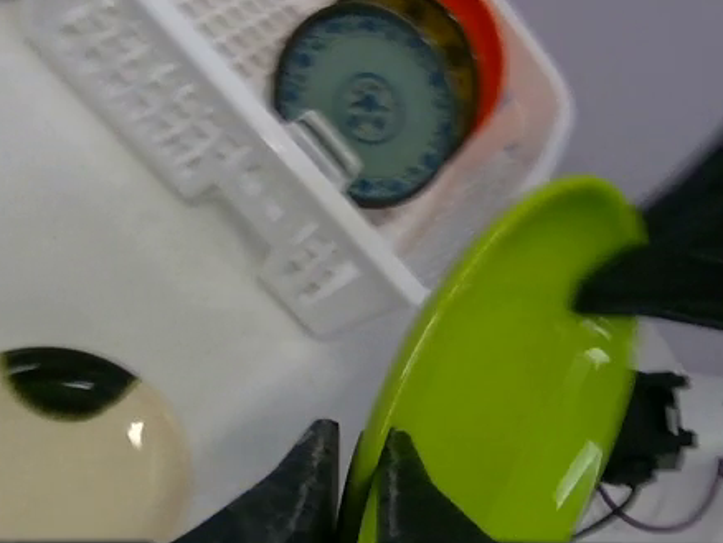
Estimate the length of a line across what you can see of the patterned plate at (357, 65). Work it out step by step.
True size ≈ 14.3 cm
Opposite edges: (308, 21), (437, 173)
Size in pixels = √((437 − 308)² + (173 − 21)²) = 199 px
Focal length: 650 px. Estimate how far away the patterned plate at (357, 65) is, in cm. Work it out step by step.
Depth = focal length × true size / size in pixels = 650 × 14.3 / 199 = 46.7 cm
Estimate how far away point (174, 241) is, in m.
0.45
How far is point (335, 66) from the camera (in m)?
0.48
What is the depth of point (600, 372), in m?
0.23
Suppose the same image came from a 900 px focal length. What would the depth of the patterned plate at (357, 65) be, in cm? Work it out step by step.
Depth = focal length × true size / size in pixels = 900 × 14.3 / 199 = 64.7 cm
